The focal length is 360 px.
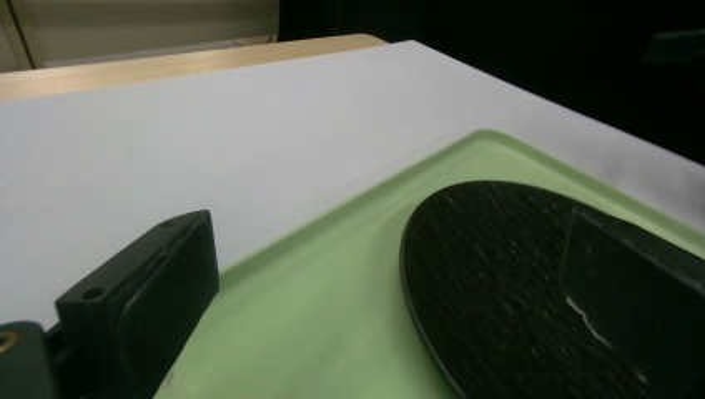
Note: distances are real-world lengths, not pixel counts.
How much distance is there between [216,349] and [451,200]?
0.559 feet

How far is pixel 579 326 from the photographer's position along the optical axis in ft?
0.661

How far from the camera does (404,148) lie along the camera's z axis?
1.116 feet

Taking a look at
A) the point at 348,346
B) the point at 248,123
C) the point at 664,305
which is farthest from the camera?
the point at 248,123

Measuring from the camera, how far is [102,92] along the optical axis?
30.5cm

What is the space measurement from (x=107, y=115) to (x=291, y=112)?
152 millimetres

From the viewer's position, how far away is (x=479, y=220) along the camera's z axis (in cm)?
24.7

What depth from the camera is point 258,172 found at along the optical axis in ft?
0.877

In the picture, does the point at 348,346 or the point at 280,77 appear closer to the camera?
the point at 348,346

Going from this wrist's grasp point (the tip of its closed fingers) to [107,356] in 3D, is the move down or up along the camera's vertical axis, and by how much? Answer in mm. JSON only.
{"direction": "down", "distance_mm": 18}

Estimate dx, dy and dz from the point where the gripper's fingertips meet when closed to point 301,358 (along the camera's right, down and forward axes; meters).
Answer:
(-0.033, 0.066, 0.050)

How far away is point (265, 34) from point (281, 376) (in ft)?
6.304

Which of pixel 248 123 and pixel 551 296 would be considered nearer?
pixel 551 296

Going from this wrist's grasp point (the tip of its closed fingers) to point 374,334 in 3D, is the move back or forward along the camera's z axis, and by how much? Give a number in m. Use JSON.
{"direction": "forward", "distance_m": 0.067}

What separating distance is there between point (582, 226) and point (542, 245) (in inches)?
7.08

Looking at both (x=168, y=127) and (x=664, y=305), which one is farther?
(x=168, y=127)

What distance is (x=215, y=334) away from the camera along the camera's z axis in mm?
162

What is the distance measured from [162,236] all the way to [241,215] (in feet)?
0.521

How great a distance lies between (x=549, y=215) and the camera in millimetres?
262

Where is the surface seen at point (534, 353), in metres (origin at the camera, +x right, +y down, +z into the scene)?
(0.093, 0.079, 0.182)

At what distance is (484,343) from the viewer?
175 millimetres

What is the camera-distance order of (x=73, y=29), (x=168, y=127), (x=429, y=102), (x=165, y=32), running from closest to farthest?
(x=168, y=127), (x=429, y=102), (x=73, y=29), (x=165, y=32)

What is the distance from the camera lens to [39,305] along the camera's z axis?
16.0 cm

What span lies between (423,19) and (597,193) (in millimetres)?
1069

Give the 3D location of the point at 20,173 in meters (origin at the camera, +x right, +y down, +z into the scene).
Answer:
(-0.200, -0.015, 0.216)

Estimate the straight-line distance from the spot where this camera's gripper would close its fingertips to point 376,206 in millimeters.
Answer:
143

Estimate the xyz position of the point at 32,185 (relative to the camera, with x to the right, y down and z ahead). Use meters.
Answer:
(-0.189, -0.008, 0.212)
